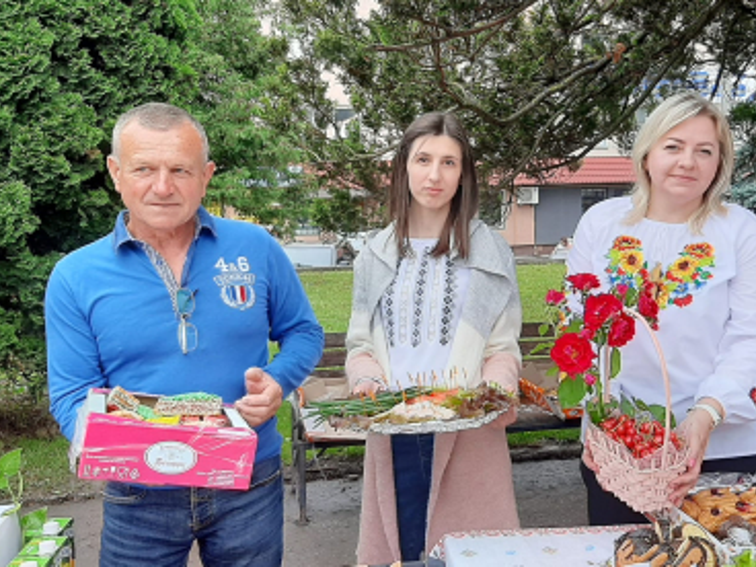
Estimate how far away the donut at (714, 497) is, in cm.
223.2
